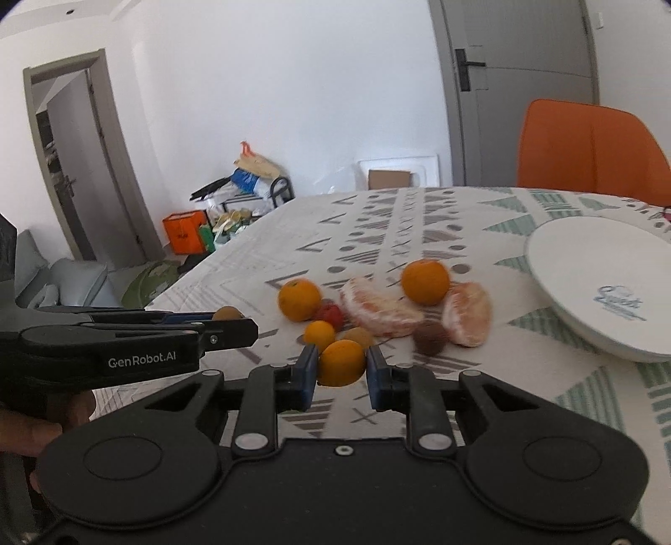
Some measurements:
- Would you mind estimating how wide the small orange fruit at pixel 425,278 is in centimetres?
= 4.0
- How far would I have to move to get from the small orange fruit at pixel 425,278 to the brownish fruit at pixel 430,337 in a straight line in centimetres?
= 5.7
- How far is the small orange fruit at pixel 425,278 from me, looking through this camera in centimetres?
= 24.3
